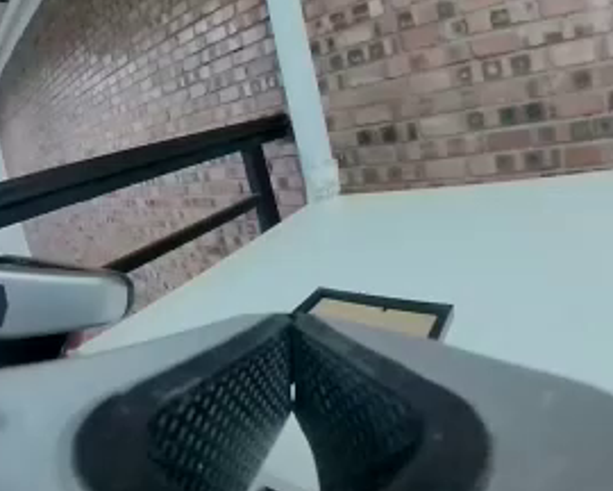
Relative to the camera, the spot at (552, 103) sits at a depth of 67.1 cm.
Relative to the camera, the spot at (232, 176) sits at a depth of 132.3 cm.
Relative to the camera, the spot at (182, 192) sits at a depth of 153.6 cm.
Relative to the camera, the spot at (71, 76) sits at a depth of 180.4 cm.
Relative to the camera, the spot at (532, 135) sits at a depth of 73.2 cm.
